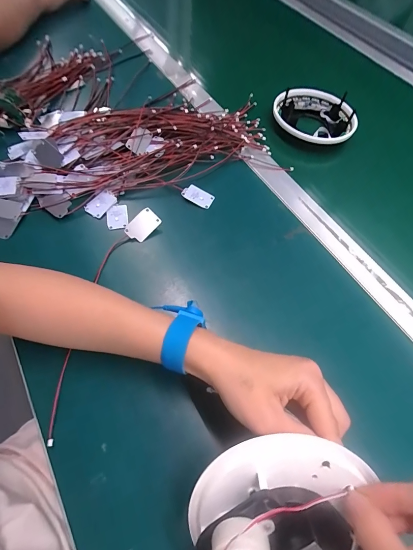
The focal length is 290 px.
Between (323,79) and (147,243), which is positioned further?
(323,79)

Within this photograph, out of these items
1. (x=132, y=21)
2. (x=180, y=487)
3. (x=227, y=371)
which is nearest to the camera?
(x=227, y=371)

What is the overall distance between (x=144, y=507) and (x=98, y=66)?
0.64 meters

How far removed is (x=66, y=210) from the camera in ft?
1.16

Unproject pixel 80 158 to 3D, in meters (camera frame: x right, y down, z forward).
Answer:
(-0.161, -0.149, 0.376)

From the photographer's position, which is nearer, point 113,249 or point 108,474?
point 108,474

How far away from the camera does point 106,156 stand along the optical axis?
1.276ft

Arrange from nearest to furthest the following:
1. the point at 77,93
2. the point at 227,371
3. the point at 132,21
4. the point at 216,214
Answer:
the point at 227,371 < the point at 216,214 < the point at 77,93 < the point at 132,21

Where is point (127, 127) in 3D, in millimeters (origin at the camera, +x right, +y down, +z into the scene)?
(-107, -201, 401)

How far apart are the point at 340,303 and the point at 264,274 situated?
9.2 centimetres

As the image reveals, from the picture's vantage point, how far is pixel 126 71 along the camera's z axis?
0.53 m

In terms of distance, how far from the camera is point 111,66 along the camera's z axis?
51.5 cm

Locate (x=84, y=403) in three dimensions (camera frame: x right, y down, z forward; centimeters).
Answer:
(-10.5, 11.1, 25.3)

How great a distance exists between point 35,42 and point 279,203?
1.731 ft

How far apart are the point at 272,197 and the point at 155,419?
0.993 ft

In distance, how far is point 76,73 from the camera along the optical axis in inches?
19.66

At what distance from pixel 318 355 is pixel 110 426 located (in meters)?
0.23

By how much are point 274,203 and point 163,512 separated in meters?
0.35

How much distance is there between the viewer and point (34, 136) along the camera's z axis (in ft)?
1.28

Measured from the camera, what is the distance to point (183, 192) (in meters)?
0.38

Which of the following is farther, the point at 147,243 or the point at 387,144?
the point at 387,144

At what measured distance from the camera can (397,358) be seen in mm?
304

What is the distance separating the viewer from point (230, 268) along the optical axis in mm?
349
